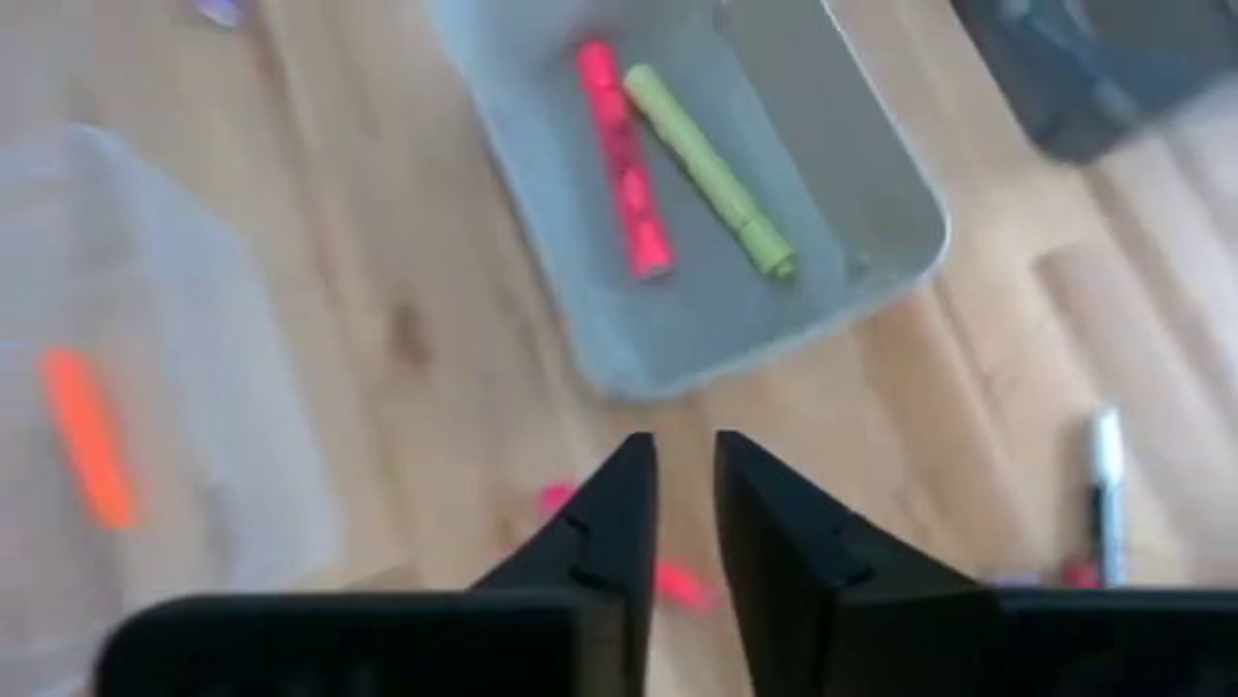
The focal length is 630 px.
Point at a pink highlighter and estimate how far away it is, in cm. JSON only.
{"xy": [650, 254], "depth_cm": 28.5}
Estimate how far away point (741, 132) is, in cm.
31.0
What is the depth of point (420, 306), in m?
0.303
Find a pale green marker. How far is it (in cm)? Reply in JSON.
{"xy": [766, 248], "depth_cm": 28.4}
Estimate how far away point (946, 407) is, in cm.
28.3
